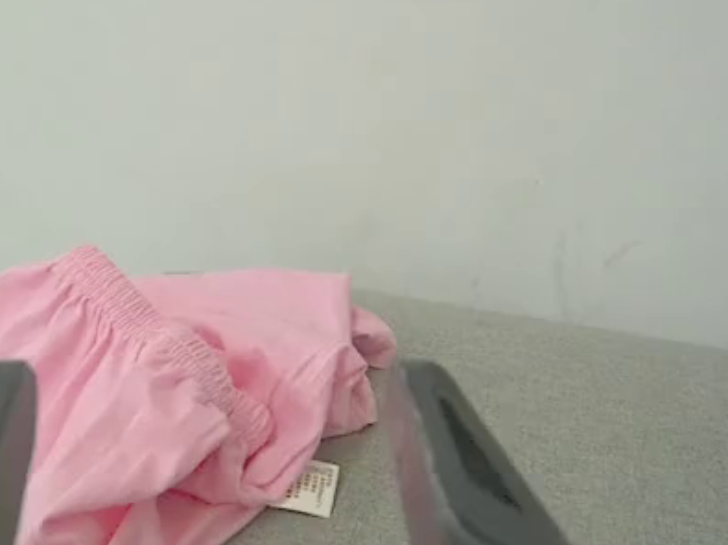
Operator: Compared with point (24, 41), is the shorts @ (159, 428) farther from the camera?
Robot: no
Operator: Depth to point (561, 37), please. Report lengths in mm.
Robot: It's 599 millimeters away.
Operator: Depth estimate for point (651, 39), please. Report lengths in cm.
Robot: Its depth is about 58.6 centimeters.
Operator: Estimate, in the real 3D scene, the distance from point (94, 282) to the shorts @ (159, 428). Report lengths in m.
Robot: About 0.078 meters, straight-line.
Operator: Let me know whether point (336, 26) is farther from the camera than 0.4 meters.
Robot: yes
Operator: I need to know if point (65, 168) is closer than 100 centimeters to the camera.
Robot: yes
